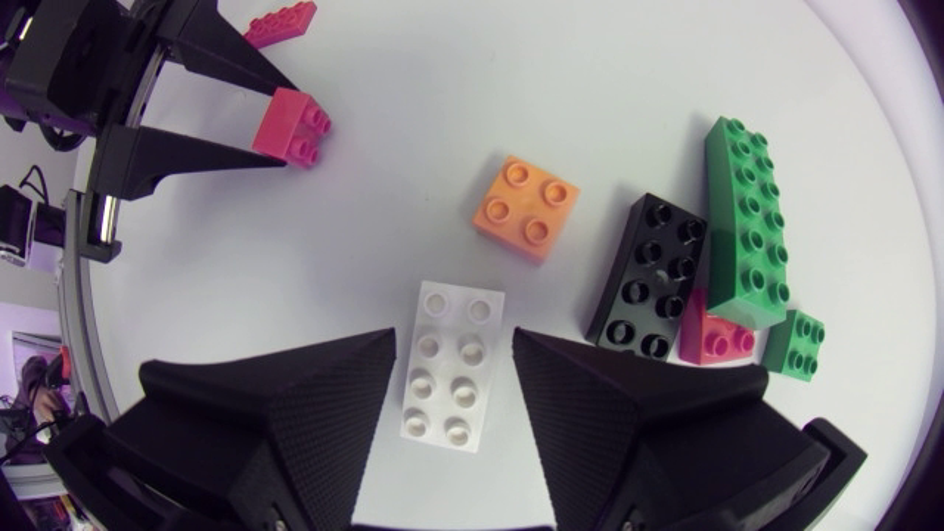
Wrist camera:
If a detector's box for the black eight-stud plastic brick @ <648, 273> landed squarely on the white eight-stud plastic brick @ <449, 366>, is the box displaced to the left or right of where it belongs?
(a) right
(b) left
(b)
To drag a cursor across this photo from the black eight-stud plastic brick @ <648, 273> to the white eight-stud plastic brick @ <449, 366>, which way would you move the mouse, left or right?
(a) left
(b) right
(a)
